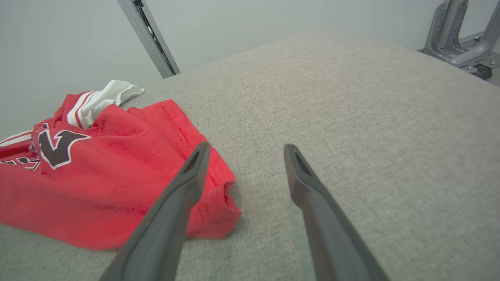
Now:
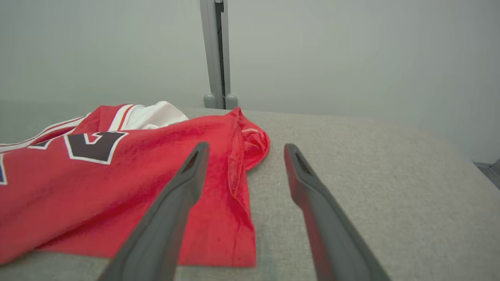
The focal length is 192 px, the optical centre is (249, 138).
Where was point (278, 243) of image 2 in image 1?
[210, 111]
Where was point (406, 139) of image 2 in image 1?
[306, 35]
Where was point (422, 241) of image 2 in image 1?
[308, 76]
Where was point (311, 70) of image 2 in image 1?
[237, 27]
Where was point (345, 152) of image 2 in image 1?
[258, 57]
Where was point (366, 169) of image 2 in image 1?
[272, 59]
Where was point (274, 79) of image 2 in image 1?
[212, 48]
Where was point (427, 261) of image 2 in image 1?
[311, 83]
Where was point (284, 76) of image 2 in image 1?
[219, 42]
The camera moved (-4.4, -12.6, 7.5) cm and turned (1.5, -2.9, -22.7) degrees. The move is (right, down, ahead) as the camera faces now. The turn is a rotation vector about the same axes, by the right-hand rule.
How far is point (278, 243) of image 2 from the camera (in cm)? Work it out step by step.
Same point in image 1: (210, 111)
Lens distortion: small
Corrected for the turn = (210, 111) rotated by (-1.5, 2.9, 22.7) degrees = (232, 105)
Disparity in y = 105 − 243 = -138 px
Pixels from centre = 105 − 138 = -33 px
Depth = (focal length × move down − pixels from centre × move ahead) ÷ disparity = (192 × (-12.6) − (-33) × 7.5) ÷ (-138) = (-2419.2 − (-247.5)) ÷ (-138) = -2171.7 ÷ (-138) = 15.7 cm
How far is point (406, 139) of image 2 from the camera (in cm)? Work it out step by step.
Same point in image 1: (306, 35)
Lens distortion: small
Corrected for the turn = (306, 35) rotated by (-1.5, 2.9, 22.7) degrees = (351, 71)
Disparity in y = 71 − 139 = -68 px
Pixels from centre = 71 − 138 = -67 px
Depth = (focal length × move down − pixels from centre × move ahead) ÷ disparity = (192 × (-12.6) − (-67) × 7.5) ÷ (-68) = (-2419.2 − (-502.5)) ÷ (-68) = -1916.7 ÷ (-68) = 28.2 cm
